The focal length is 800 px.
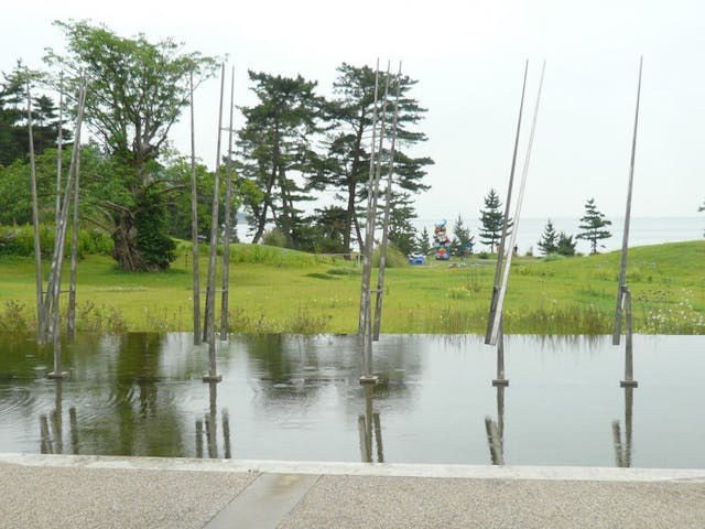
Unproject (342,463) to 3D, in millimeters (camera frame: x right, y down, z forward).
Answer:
(-63, 1188, 4789)

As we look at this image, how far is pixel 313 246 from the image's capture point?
47.3 metres

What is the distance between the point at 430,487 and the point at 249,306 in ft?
40.8

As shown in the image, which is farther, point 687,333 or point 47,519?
point 687,333

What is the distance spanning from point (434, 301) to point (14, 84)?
122 ft

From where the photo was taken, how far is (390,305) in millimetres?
15953

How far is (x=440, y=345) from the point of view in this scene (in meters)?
10.5

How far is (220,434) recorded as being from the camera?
19.2 ft

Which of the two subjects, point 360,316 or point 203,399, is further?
point 360,316

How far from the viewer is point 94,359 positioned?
932cm

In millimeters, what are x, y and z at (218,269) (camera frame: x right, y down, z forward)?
(-5010, 186, 30000)

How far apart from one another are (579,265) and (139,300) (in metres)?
17.3

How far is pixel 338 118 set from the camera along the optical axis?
149 feet

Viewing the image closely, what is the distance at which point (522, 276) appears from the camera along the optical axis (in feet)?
81.1

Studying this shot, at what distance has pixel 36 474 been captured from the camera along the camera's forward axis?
464 centimetres

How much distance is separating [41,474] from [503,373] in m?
4.52

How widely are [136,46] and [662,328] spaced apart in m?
25.5

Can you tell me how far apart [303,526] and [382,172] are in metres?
42.4

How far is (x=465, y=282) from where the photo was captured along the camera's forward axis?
21.5m

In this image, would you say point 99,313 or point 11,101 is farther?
point 11,101

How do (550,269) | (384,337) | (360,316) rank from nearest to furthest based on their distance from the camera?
(360,316) → (384,337) → (550,269)

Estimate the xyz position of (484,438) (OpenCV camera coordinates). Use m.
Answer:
(0.93, 1.22, 5.65)

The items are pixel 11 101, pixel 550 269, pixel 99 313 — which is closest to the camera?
pixel 99 313
